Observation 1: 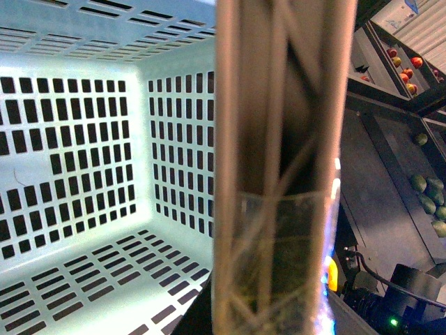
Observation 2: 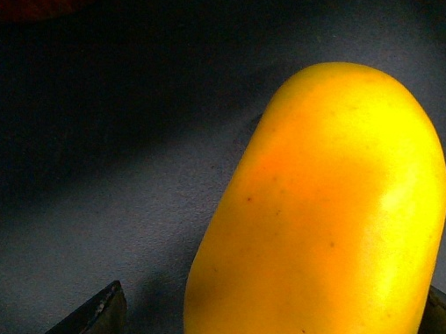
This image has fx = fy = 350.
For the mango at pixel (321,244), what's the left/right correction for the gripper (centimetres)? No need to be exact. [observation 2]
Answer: 1 right
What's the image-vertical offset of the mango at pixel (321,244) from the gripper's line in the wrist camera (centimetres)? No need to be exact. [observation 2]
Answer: 3 up
